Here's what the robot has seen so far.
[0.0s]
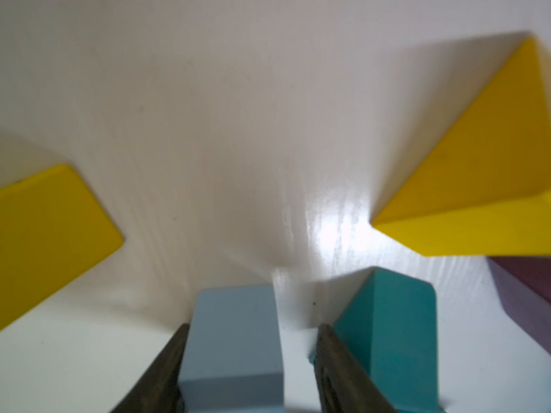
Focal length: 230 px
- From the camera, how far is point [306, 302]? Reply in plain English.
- Point [306, 302] has a depth from the camera of 0.095 m.
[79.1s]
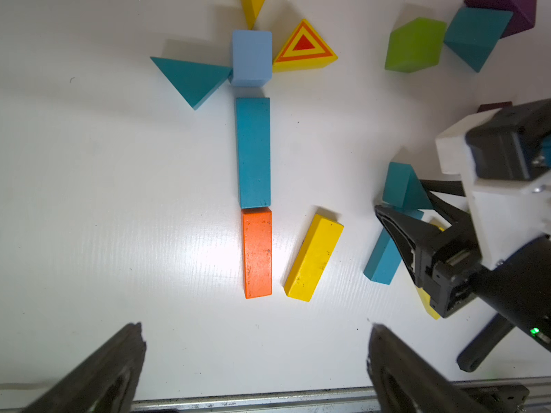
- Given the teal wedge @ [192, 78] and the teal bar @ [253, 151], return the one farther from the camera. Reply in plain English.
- Between the teal wedge @ [192, 78] and the teal bar @ [253, 151], the one lying at greater depth is the teal bar.
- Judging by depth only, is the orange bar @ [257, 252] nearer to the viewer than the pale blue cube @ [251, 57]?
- no
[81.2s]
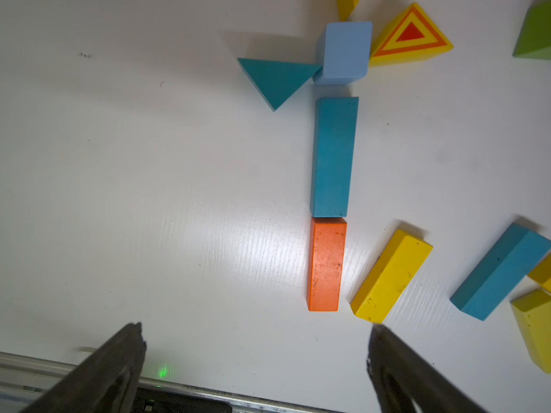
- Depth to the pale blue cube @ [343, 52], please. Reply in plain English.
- From the viewpoint of this photo, the pale blue cube @ [343, 52] is 0.155 m away.
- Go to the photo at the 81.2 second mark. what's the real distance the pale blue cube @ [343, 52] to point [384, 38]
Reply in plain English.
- Straight-line distance, the pale blue cube @ [343, 52] to point [384, 38]: 0.028 m.
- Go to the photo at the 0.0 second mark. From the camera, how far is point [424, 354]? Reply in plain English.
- In camera coordinates, point [424, 354] has a depth of 0.088 m.
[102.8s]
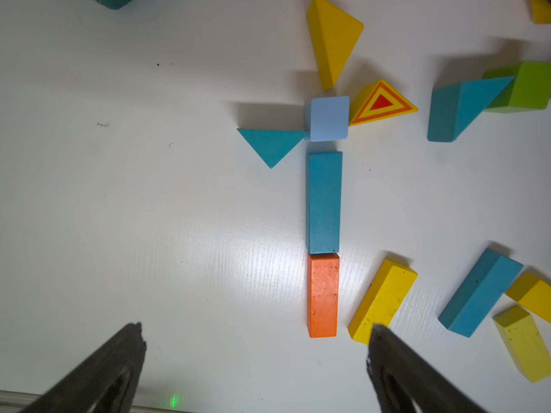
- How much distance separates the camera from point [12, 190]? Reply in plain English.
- Seen from the camera, point [12, 190] lies at a depth of 0.202 m.
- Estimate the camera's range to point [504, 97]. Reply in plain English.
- Point [504, 97] has a depth from the camera of 0.193 m.
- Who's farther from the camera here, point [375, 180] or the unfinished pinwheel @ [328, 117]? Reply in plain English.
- Comparing point [375, 180] with the unfinished pinwheel @ [328, 117], the object at greater depth is point [375, 180].
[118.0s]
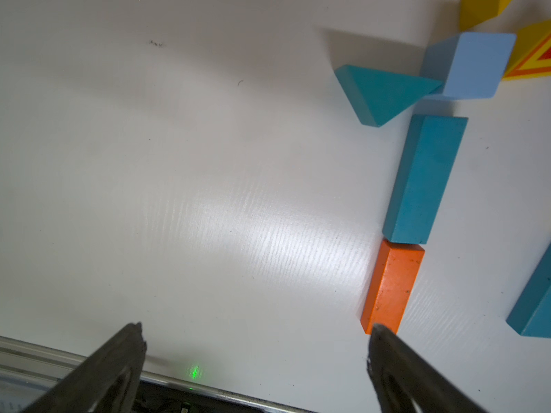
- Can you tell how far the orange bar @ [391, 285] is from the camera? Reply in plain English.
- The estimated depth of the orange bar @ [391, 285] from the camera is 0.209 m.
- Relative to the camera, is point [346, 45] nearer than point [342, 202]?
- yes
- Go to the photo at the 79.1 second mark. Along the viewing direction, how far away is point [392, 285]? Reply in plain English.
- The camera sees point [392, 285] at a depth of 0.313 m.
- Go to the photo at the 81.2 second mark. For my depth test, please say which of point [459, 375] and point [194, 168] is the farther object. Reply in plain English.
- From the camera's viewpoint, the farther of point [459, 375] and point [194, 168] is point [459, 375].
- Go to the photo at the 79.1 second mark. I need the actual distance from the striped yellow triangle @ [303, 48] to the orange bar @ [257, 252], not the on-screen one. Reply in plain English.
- The estimated distance from the orange bar @ [257, 252] to the striped yellow triangle @ [303, 48] is 0.169 m.
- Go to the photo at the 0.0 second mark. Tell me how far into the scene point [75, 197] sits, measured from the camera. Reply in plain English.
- Point [75, 197] sits 0.061 m from the camera.
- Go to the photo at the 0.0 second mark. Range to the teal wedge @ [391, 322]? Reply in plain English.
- From where the picture was taken, the teal wedge @ [391, 322] is about 0.087 m away.
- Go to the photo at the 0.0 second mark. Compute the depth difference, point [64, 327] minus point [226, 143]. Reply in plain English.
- The depth of point [64, 327] exceeds that of point [226, 143] by 0.024 m.
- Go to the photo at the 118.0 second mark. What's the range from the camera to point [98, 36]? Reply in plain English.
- Seen from the camera, point [98, 36] lies at a depth of 0.149 m.
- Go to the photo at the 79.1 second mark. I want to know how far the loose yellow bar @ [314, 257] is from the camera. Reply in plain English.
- The camera sees the loose yellow bar @ [314, 257] at a depth of 0.251 m.
